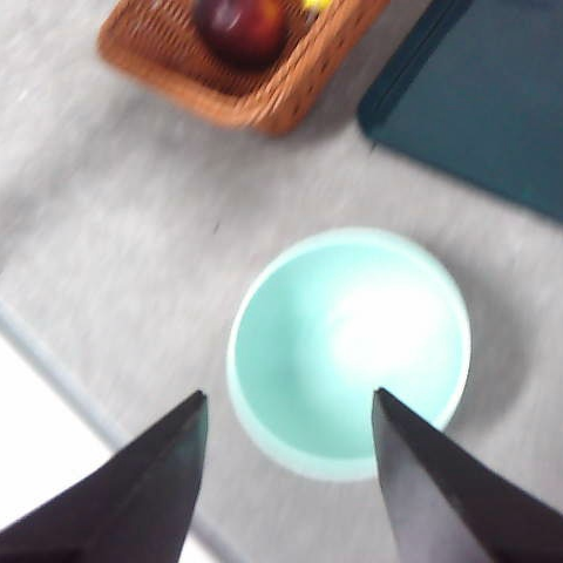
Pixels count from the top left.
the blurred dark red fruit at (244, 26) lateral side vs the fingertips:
Left.
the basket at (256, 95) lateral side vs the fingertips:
Left.
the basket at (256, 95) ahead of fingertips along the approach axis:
23.6 centimetres.
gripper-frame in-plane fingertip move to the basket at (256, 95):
Left: 1.9 centimetres; up: 6.0 centimetres.
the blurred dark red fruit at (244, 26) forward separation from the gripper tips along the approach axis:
29.2 centimetres.
